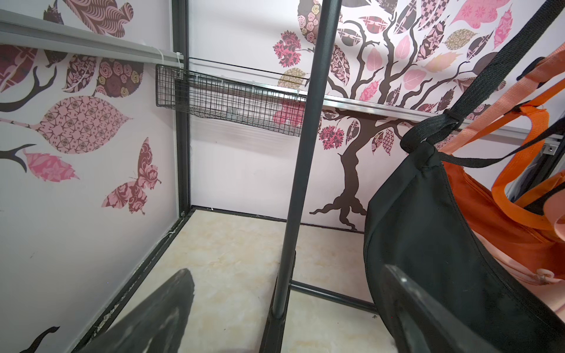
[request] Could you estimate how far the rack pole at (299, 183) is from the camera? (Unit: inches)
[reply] 11.3 in.
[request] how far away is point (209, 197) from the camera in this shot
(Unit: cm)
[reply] 71.6 cm.
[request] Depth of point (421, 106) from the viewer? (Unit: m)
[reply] 0.634 m.
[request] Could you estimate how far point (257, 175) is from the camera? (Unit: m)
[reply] 0.698 m.
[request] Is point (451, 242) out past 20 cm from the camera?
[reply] Yes.
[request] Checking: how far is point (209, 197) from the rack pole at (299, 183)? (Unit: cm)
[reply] 52.5 cm.
